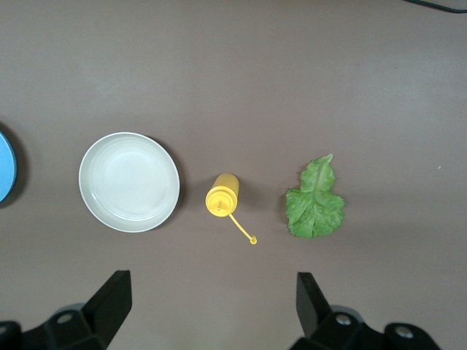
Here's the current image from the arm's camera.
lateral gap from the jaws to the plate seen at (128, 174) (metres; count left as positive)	0.20
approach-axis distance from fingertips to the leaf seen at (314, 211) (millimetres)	377
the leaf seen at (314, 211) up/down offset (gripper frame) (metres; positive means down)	0.05
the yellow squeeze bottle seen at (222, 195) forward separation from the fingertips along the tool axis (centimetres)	25
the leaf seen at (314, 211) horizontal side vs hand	right
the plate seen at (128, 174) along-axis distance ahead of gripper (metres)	0.40
